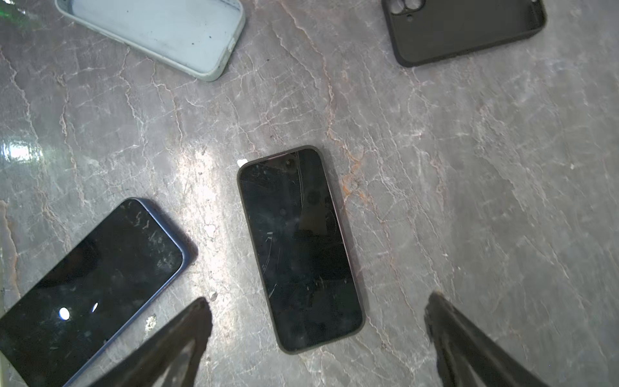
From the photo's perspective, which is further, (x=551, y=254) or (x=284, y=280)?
(x=551, y=254)

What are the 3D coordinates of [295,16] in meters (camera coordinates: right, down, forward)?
(-0.021, -0.148, 0.205)

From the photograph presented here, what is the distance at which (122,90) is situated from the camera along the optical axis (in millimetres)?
193

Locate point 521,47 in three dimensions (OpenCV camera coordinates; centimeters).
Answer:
(19.9, -12.6, 21.3)

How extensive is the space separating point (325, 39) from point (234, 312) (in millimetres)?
241

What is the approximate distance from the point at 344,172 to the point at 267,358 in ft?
0.528

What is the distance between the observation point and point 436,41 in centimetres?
20.5

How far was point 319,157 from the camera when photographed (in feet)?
0.603

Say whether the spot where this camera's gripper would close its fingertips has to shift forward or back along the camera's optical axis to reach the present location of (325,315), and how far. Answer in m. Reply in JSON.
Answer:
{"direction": "forward", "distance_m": 0.085}

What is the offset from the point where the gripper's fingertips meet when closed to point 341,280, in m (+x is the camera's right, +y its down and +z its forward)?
(0.021, 0.023, 0.087)

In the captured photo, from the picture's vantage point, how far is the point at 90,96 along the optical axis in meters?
0.191

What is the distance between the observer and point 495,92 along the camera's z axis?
20.8 cm

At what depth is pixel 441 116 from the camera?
204 mm

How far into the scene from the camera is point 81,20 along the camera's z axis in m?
0.192

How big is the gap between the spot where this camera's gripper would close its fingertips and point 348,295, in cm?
9.6

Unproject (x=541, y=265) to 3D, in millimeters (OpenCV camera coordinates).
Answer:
(202, 68, 197)

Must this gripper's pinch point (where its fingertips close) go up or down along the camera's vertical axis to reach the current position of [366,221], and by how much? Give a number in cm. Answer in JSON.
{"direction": "up", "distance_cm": 2.1}

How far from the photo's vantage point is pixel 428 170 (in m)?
0.199

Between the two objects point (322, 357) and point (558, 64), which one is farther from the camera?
point (558, 64)

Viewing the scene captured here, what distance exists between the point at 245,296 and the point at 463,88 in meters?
0.265

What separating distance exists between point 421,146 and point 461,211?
6.6cm

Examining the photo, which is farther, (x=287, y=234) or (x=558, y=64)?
(x=558, y=64)

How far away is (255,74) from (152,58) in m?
0.092

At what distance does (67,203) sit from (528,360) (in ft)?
1.361

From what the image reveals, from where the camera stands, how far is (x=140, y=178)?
0.188m
